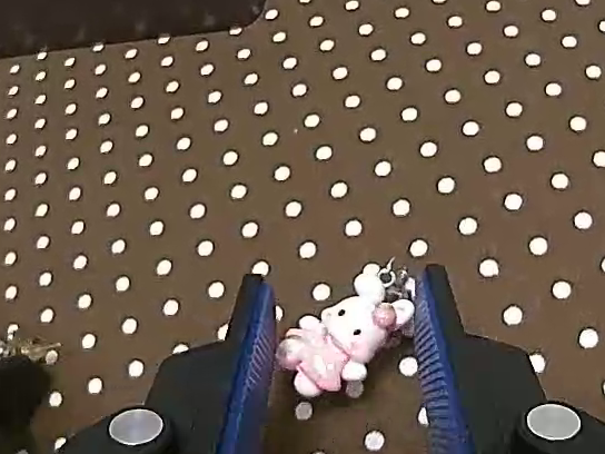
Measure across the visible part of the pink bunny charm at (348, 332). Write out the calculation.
Physical size ~ 2.5 cm
Edge pixels: (295, 383), (386, 297)
Size in the image = sqrt((386 - 295)**2 + (383 - 297)**2) = 125 px
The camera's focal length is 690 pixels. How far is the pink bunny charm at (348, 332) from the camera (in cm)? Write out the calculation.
Distance = focal length * physical size / size in the image = 690 * 2.5 / 125 = 13.8 cm
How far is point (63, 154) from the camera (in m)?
0.197
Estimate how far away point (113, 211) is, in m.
0.180
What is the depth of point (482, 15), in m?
0.188
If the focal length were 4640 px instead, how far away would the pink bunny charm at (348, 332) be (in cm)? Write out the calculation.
Distance = focal length * physical size / size in the image = 4640 * 2.5 / 125 = 92.8 cm
